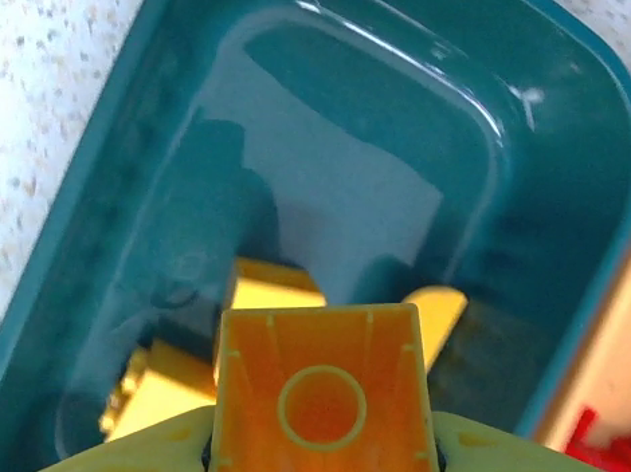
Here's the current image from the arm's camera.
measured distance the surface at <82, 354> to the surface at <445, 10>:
182 mm
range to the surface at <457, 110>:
216 mm
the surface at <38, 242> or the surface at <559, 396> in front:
the surface at <38, 242>
